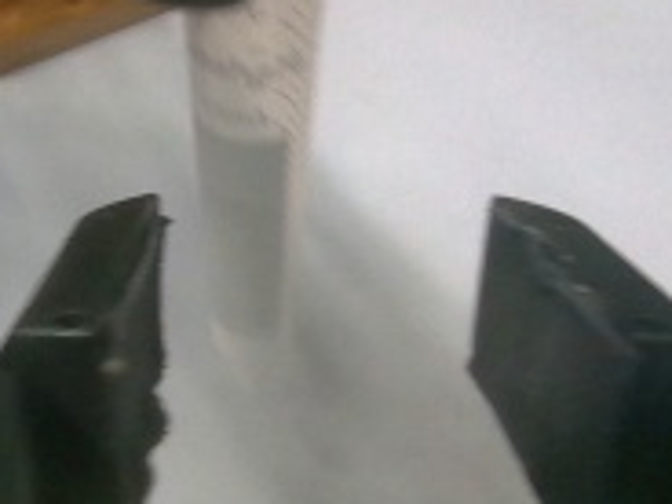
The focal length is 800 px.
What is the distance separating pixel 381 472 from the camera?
0.716 feet

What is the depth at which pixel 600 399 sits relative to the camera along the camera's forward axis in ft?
0.258

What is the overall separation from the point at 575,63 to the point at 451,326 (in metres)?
0.140

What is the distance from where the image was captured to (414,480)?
21.8 centimetres

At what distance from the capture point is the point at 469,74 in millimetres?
320

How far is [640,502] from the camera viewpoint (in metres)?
0.081

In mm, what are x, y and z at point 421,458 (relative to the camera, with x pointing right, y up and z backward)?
(22, -56, -222)

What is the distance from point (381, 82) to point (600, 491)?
25.1 centimetres

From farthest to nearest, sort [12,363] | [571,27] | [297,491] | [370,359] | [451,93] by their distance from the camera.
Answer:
[571,27]
[451,93]
[370,359]
[297,491]
[12,363]

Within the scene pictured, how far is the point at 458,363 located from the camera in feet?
0.789

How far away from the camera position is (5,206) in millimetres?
265

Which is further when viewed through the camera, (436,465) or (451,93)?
(451,93)

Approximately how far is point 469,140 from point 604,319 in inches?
8.84

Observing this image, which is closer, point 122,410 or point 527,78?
point 122,410

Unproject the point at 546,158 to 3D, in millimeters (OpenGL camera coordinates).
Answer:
(74, 34, -294)

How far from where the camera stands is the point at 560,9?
13.74 inches

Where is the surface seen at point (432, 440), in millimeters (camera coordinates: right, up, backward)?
(26, -51, -225)

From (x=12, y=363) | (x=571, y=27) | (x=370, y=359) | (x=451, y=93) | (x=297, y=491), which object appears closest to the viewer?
(x=12, y=363)

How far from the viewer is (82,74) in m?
0.308

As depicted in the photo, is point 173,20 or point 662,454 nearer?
point 662,454

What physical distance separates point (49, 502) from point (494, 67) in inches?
11.06

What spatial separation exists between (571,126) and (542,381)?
0.233m

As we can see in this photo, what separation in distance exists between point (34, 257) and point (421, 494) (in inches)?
5.54
